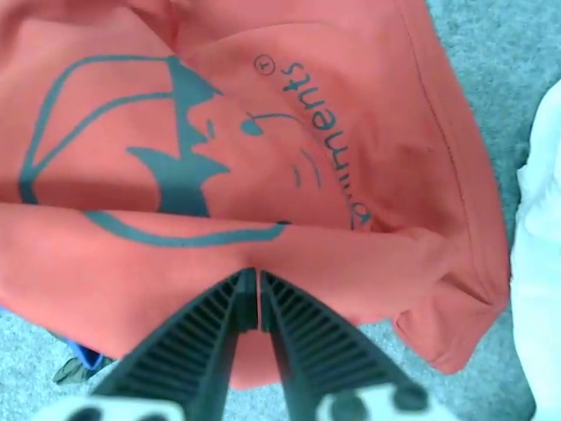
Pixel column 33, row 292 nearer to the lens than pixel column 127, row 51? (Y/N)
Y

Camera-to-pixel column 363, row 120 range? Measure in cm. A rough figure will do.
23 centimetres

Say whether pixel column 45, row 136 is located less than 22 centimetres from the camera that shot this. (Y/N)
Y

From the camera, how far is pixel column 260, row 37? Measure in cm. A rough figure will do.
23 centimetres

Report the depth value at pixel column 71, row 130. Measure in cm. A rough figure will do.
15 centimetres

